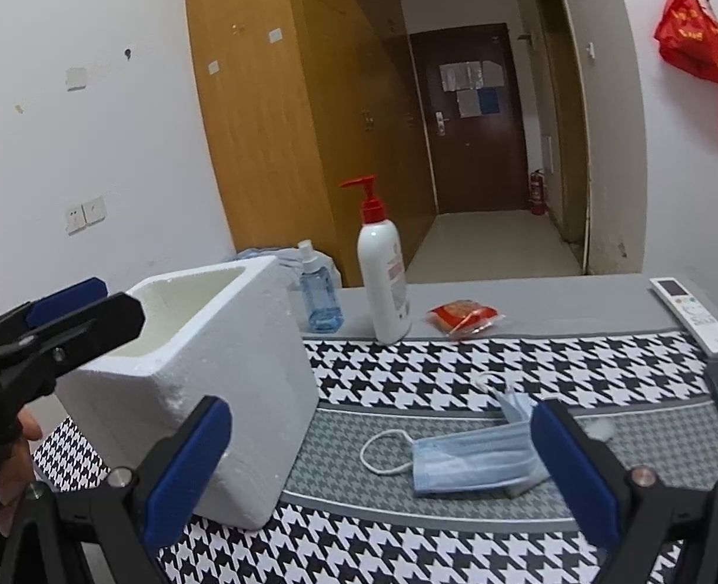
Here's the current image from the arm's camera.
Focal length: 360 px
The houndstooth tablecloth at 439,561 and the white pump bottle at 384,278 are 294 mm apart.
The red snack packet at 464,318 and the blue spray bottle at 319,290 are 193 mm apart.
Point 162,151 and point 502,401 are 1579 mm apart.
Point 142,170 and point 613,263 are 2133 mm apart.
Point 436,222 and point 181,266 are 2752 mm apart.
Behind the houndstooth tablecloth at 439,561, at a greater camera distance, sits the red snack packet at 464,318, by 224 mm.
In camera coordinates, point 502,401 has a depth of 277 mm.
